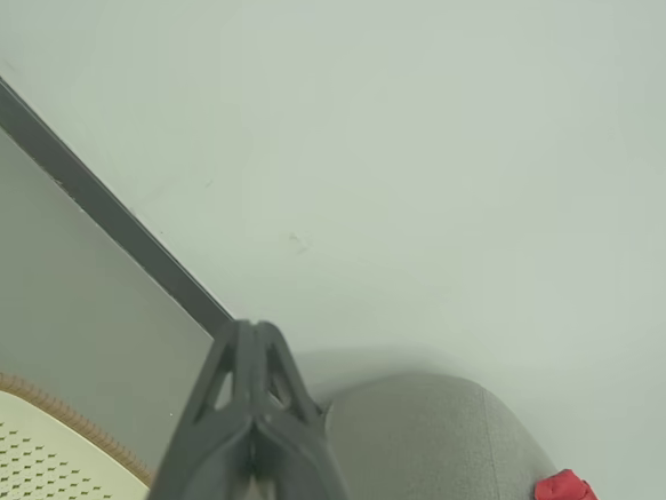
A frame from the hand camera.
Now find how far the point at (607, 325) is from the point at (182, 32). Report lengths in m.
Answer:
Straight line: 0.625 meters.
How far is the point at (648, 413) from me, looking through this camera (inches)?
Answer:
About 32.8 inches from the camera.
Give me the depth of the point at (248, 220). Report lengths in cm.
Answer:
Approximately 69.5 centimeters.
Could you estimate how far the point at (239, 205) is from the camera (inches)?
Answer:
I'd say 27.0 inches.
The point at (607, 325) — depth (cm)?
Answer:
It's 75.1 centimeters away.
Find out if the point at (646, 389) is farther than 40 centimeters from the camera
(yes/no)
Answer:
yes
